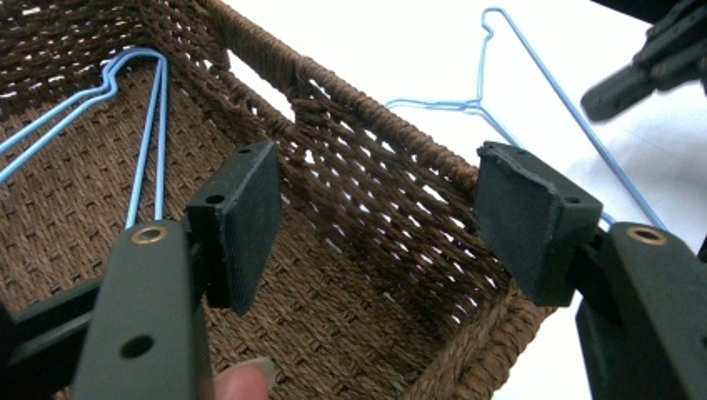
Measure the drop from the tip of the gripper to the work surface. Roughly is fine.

I'd estimate 13 cm.

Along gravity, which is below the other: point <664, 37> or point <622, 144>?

It's point <622, 144>.

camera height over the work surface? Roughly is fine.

It's 22 cm up.

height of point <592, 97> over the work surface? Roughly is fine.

It's 6 cm up.

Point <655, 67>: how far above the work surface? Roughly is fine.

Its height is 9 cm.

